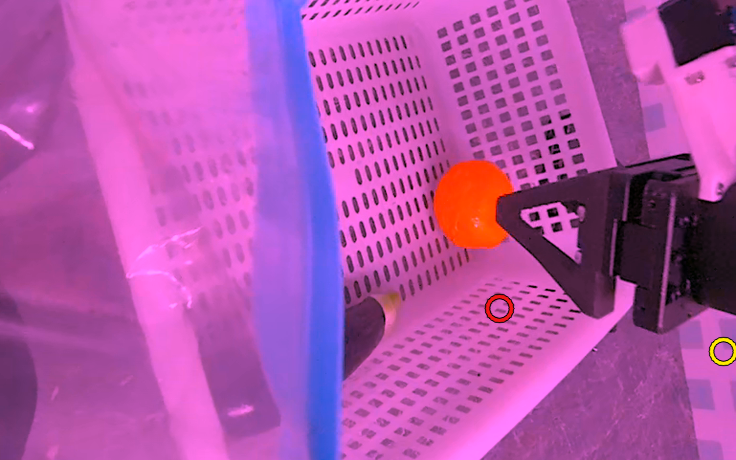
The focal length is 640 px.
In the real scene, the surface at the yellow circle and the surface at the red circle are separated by four hundred fifteen millimetres, point to point.
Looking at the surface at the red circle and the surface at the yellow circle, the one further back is the surface at the yellow circle.
